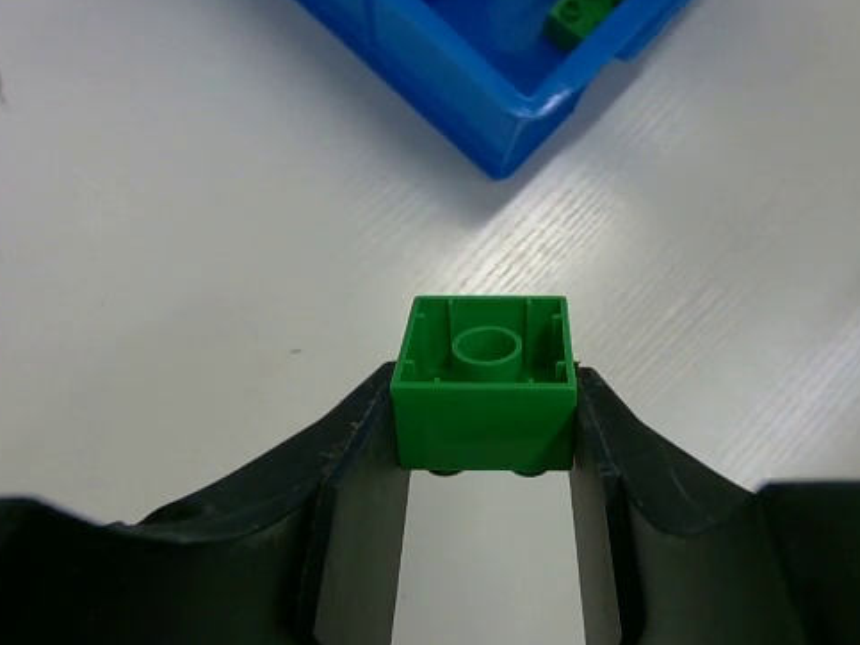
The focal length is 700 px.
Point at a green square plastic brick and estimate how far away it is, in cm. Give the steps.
Pixel: (483, 382)
Edges: (390, 385), (576, 385)
Apparent size = 576 − 390 = 186 px
Real size ≈ 3.3 cm
Depth = focal length × real size ÷ apparent size = 700 × 3.3 ÷ 186 = 12.4 cm
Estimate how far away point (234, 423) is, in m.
0.30
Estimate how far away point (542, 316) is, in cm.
14.5
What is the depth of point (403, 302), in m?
0.32
